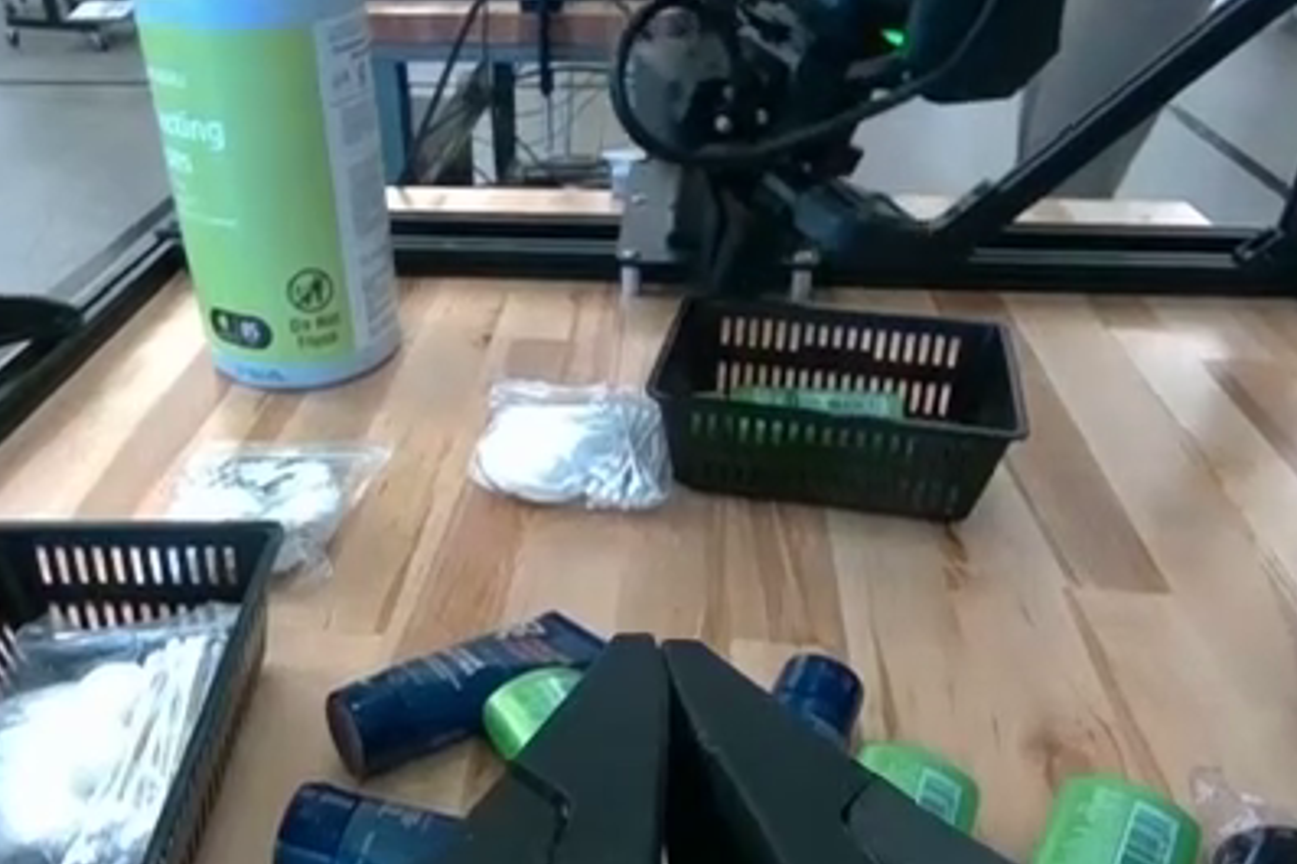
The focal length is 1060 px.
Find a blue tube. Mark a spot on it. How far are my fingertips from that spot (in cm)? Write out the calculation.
Where the fingertips would meet: pixel (656, 707), depth ~ 11.0 cm
Blue tube: pixel (402, 712), depth ~ 35.0 cm
Forward = object depth - fingertip depth = 35.0 - 11.0 = 24.0 cm
Right of the fingertips ~ -6.2 cm
Down from the fingertips ~ 4.4 cm
Straight-line distance = sqrt(forward**2 + right**2 + down**2) = sqrt(24.0**2 + (-6.2)**2 + 4.4**2) = 25.2 cm
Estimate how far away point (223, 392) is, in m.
0.584
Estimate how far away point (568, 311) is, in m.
0.663
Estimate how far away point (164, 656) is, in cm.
36.2
